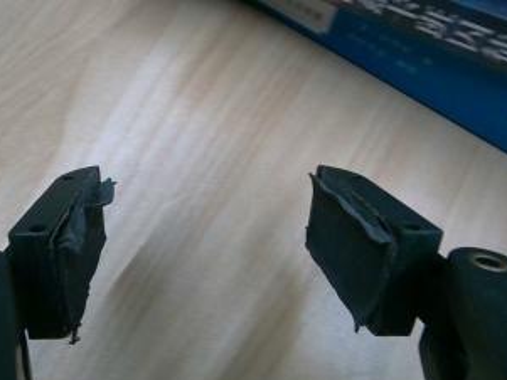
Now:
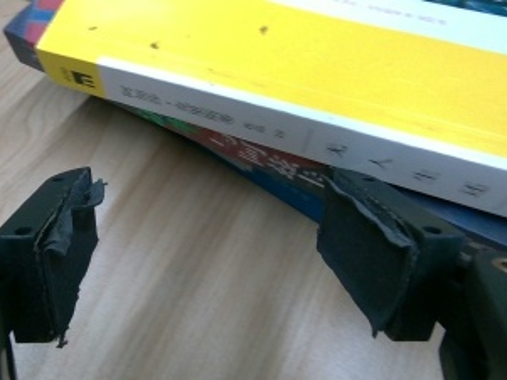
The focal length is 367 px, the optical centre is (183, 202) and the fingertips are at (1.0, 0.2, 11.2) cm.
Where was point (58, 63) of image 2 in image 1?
out of view
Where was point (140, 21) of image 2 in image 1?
out of view
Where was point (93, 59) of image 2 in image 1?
out of view
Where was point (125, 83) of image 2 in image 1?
out of view
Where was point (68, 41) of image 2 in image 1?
out of view
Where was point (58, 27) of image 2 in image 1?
out of view
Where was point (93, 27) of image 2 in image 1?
out of view
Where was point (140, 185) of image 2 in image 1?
[212, 52]
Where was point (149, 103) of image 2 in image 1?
out of view
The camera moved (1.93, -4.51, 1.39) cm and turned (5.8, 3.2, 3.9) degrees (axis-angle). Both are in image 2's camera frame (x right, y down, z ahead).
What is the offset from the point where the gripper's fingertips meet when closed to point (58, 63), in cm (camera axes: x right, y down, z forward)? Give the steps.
Match in image 1: out of view, so can't triangulate
Depth: about 12.6 cm
Right of the camera = (x - centre x) * depth / focal length = (58 - 183) * 12.6 / 367 = -4.3 cm
Down from the camera = (y - centre y) * depth / focal length = (63 - 202) * 12.6 / 367 = -4.8 cm
Offset = (right, down, depth) - fingertips = (-4.3, -4.8, 12.6) - (1.0, 0.2, 11.2) = (-5.3, -5.0, 1.4) cm
Would closing now pinch that exact spot? no
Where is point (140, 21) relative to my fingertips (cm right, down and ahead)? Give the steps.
Match in image 1: out of view, so can't triangulate
Depth: about 12.3 cm
Right of the camera = (x - centre x) * depth / focal length = (140 - 183) * 12.3 / 367 = -1.4 cm
Down from the camera = (y - centre y) * depth / focal length = (21 - 202) * 12.3 / 367 = -6.1 cm
Offset = (right, down, depth) - fingertips = (-1.4, -6.1, 12.3) - (1.0, 0.2, 11.2) = (-2.4, -6.3, 1.1) cm
Would closing now pinch that exact spot? no
